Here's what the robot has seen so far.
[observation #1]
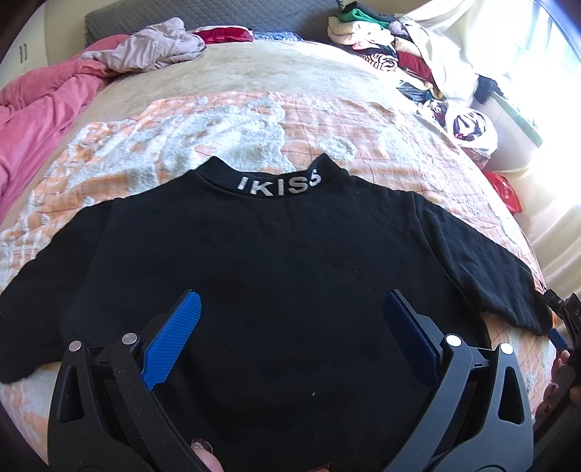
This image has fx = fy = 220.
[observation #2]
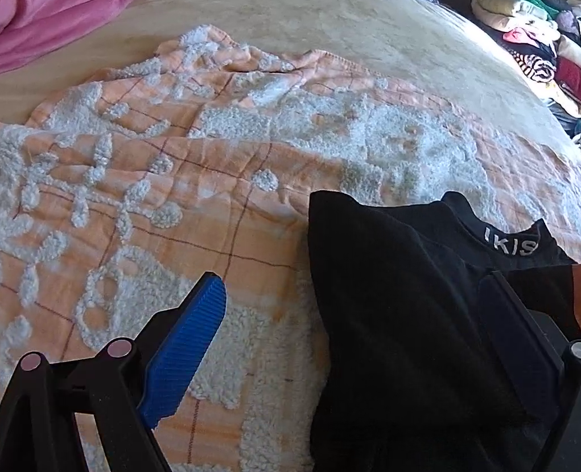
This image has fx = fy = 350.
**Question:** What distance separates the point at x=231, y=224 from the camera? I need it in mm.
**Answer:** approx. 246 mm

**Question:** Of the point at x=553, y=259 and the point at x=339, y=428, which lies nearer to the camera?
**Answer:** the point at x=339, y=428

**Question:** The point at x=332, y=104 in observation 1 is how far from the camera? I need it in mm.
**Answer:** approx. 435 mm

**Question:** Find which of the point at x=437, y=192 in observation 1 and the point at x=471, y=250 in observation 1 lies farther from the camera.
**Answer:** the point at x=437, y=192 in observation 1

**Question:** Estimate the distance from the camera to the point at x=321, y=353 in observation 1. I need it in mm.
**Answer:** approx. 144 mm

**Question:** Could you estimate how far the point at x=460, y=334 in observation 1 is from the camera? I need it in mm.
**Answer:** approx. 155 mm

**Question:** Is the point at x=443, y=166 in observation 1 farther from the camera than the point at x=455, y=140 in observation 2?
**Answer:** no

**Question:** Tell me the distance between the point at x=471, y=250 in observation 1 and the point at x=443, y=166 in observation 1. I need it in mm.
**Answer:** approx. 213 mm

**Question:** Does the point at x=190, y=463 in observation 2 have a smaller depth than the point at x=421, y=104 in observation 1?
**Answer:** yes

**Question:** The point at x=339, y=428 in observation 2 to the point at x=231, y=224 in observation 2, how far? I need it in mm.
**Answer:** approx. 151 mm

